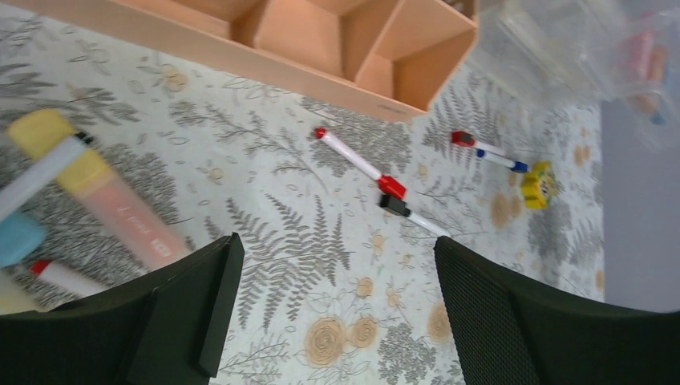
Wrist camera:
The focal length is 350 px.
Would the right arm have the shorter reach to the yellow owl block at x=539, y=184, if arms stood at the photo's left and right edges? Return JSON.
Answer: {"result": "yes"}
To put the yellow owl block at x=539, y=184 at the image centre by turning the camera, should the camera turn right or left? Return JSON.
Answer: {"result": "right"}
